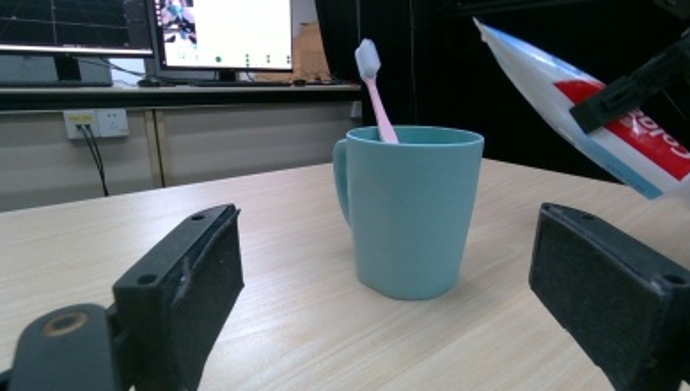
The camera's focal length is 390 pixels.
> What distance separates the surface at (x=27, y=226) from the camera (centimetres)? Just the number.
36.3
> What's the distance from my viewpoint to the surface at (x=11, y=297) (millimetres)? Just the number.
245
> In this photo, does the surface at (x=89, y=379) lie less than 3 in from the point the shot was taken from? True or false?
True.
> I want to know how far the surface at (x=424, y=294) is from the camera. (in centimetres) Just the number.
24.3
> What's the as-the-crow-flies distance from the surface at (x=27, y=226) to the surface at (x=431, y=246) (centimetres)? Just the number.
37.6
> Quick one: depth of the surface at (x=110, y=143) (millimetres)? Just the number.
1272
